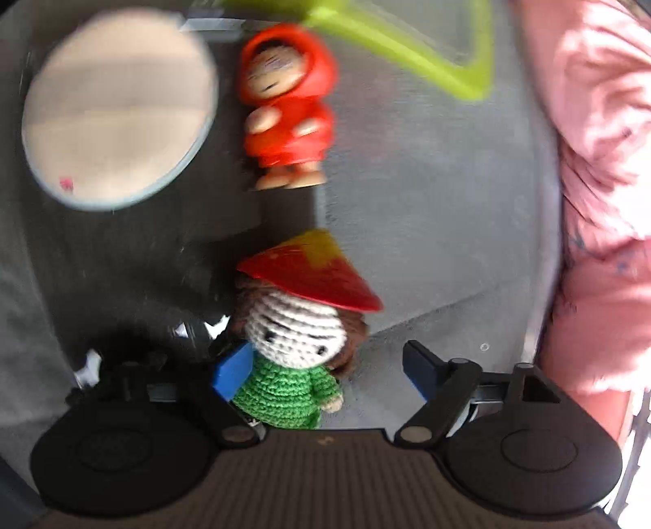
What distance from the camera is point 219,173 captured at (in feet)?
0.579

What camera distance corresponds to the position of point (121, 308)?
0.161 m

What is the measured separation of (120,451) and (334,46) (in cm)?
26.9

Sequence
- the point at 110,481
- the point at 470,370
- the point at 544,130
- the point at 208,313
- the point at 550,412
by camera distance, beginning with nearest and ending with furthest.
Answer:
the point at 110,481
the point at 550,412
the point at 470,370
the point at 208,313
the point at 544,130

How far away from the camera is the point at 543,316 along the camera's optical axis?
1.723ft

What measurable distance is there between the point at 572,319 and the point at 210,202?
0.631 meters

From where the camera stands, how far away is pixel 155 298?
6.80 inches

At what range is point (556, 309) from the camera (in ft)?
1.619

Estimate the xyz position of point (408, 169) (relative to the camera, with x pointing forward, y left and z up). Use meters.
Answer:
(0.266, -0.076, 0.101)

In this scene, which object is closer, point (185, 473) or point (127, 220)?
point (185, 473)

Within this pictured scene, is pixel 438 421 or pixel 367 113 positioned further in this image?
pixel 367 113

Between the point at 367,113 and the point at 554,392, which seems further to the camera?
the point at 367,113

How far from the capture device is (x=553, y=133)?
0.386 m

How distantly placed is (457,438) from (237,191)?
0.182 meters

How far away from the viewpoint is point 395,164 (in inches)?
10.09

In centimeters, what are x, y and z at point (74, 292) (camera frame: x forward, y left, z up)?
(14.1, 15.9, -1.0)

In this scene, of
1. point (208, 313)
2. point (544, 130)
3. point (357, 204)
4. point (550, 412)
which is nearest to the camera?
point (550, 412)

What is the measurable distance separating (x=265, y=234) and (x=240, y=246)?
2.0cm

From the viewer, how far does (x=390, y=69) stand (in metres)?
0.225

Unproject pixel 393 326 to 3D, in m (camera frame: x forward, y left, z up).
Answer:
(0.301, -0.067, -0.051)

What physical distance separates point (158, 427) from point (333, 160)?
0.696 ft

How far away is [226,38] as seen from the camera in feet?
0.486

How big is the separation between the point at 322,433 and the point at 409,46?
0.318 meters
